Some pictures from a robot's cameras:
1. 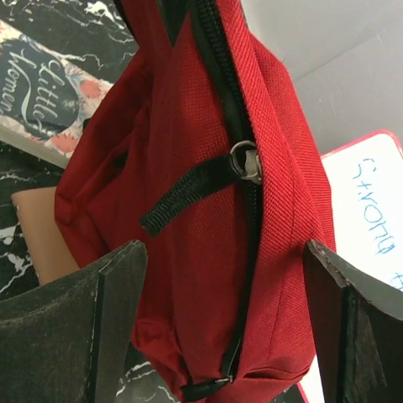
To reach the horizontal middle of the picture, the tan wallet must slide right.
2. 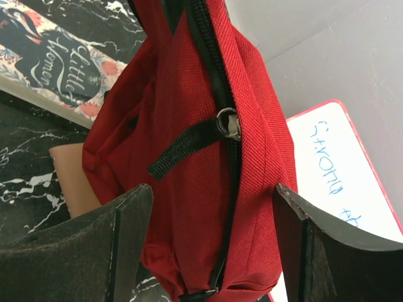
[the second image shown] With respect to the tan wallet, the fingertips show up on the right side of the frame.
